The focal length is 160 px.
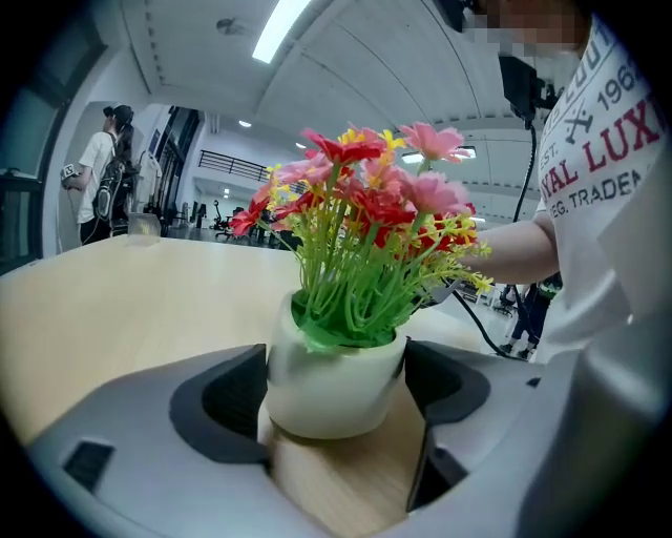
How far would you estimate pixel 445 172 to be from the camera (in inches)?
109.99

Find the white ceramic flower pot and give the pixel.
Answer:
[334, 381]
